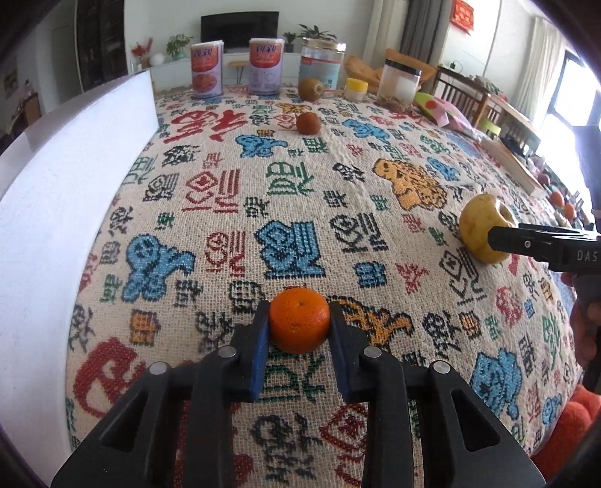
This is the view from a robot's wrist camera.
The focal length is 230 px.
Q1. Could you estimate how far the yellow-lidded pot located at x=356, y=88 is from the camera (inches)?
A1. It's 15 inches away.

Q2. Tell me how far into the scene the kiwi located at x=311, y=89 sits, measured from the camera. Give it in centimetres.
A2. Maybe 35 centimetres.

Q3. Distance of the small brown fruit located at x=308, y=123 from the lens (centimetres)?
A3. I'd estimate 26 centimetres.

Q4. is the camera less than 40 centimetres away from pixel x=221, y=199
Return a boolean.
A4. True

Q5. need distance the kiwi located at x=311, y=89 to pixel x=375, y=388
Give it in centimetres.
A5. That's roughly 44 centimetres.

